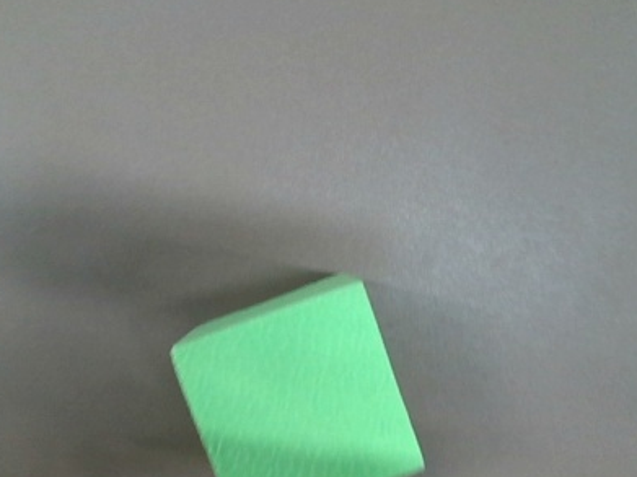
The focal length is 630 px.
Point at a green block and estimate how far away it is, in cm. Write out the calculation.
Position in the image: (285, 378)
Endpoints: (200, 434), (391, 369)
Size in pixels = √((391 - 200)² + (434 - 369)²) = 202 px
True size ≈ 6.0 cm
Distance from the camera = focal length · true size / size in pixels = 630 · 6.0 / 202 = 18.7 cm
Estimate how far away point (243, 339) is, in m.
0.185
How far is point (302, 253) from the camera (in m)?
0.239
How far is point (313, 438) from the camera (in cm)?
18.8
